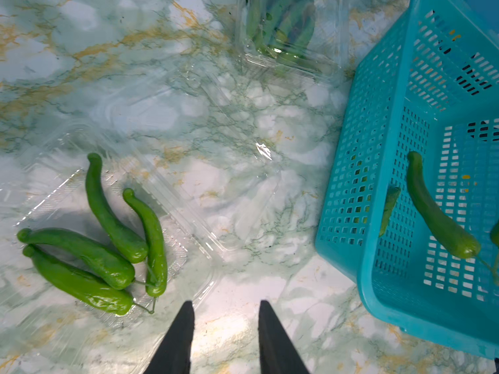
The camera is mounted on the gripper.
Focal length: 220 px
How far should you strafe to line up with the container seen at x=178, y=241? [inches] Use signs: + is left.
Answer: +1.8
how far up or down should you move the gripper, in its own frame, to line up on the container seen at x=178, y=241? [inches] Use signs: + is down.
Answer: +2.7
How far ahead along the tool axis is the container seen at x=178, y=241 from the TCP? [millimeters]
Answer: 128
